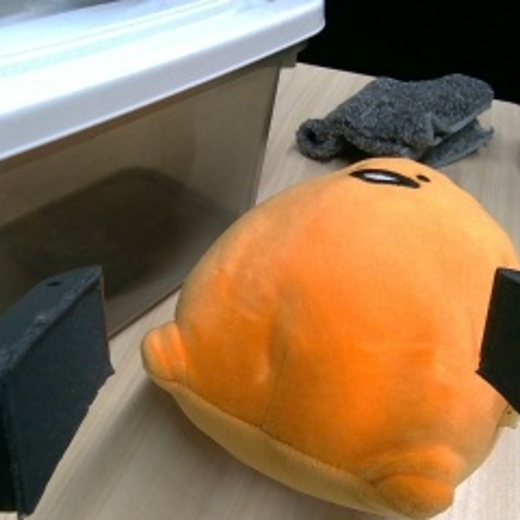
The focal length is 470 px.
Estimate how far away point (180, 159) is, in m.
0.213
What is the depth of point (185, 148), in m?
0.211
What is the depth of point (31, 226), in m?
0.166
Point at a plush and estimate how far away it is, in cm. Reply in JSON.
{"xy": [336, 326], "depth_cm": 13.6}
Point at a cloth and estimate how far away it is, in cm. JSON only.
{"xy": [401, 113], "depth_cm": 36.8}
